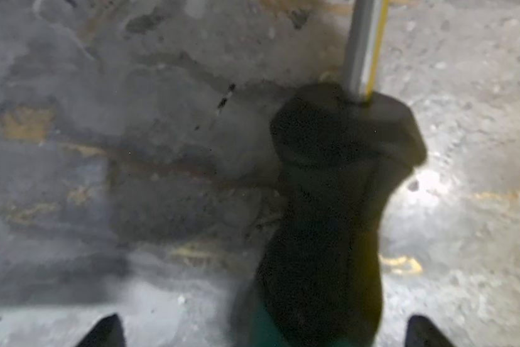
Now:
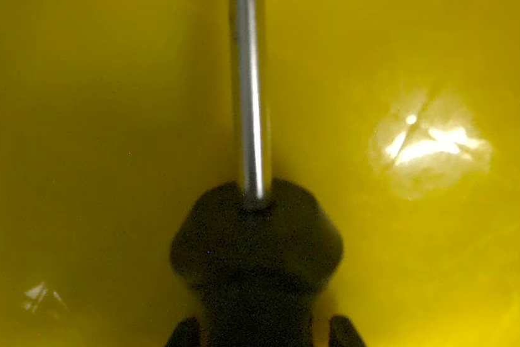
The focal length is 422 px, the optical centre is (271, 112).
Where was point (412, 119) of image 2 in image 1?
out of view
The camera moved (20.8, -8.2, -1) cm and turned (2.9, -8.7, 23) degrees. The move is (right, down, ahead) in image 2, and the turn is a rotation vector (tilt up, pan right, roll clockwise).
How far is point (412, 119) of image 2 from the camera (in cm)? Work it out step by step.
Match in image 1: out of view, so can't triangulate
Estimated depth ~ 8.5 cm
